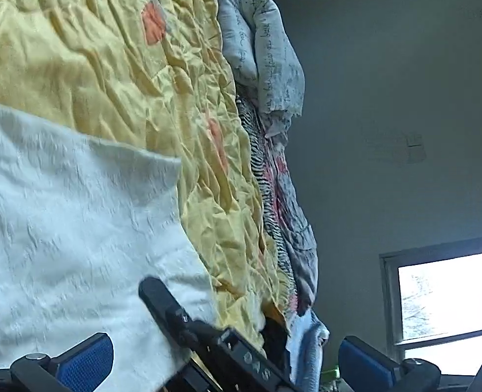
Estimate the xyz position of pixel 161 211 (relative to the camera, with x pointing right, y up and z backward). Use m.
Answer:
(-0.058, -0.011, -0.268)

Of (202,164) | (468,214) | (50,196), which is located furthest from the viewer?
(468,214)

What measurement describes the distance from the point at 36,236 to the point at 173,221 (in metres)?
0.144

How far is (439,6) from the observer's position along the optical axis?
175.3 centimetres

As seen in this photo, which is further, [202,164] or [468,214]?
[468,214]

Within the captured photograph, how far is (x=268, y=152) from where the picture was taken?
102.5cm

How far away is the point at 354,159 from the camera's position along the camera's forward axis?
187.0cm

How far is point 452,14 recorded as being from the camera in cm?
173.2

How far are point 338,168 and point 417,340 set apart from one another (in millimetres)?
1030

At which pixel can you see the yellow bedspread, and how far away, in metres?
(64,21), 0.198 metres

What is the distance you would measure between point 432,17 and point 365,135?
2.895 feet

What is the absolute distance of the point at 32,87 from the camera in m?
0.166

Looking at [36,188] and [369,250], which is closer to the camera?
[36,188]

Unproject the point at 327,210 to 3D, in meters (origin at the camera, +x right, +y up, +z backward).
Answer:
(0.453, -0.066, -1.895)

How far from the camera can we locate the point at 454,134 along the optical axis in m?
1.726

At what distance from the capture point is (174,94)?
1.165ft

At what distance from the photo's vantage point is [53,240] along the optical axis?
0.505 ft

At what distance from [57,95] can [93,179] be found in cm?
5.5
